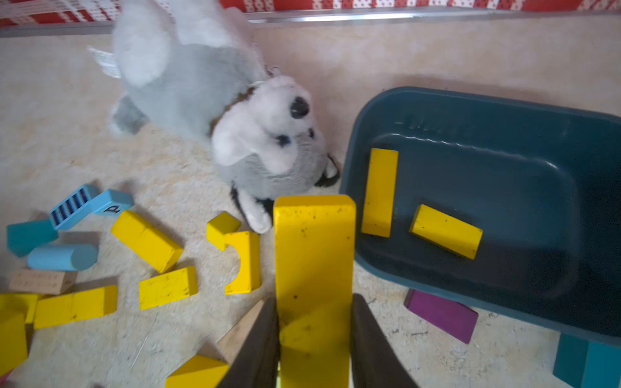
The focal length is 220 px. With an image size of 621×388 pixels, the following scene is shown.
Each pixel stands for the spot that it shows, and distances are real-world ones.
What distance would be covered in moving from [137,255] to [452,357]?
372mm

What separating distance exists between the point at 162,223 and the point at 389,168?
288 millimetres

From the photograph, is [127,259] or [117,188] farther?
[117,188]

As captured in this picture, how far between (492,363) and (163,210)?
0.397 m

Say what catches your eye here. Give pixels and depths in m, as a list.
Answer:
- plush dog (235, 117): 0.187 m
- dark teal bin (487, 178): 0.237 m
- long yellow bar (314, 256): 0.079 m

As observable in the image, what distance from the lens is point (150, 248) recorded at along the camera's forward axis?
258 millimetres

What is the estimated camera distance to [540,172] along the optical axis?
23.2cm

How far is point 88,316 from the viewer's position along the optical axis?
0.249 meters

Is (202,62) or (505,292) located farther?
(505,292)

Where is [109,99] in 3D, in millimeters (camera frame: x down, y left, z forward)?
(-133, 315, 336)

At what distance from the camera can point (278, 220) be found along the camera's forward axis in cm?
7.6

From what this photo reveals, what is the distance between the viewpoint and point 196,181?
0.942 feet

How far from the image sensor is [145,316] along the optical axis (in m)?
0.256

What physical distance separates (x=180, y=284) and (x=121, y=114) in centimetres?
19.7

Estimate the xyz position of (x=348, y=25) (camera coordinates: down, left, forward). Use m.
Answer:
(-0.223, -0.052, 0.314)

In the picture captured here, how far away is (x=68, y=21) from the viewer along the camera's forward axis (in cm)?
41.6

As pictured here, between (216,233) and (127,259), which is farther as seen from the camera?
(127,259)

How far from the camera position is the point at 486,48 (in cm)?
28.0
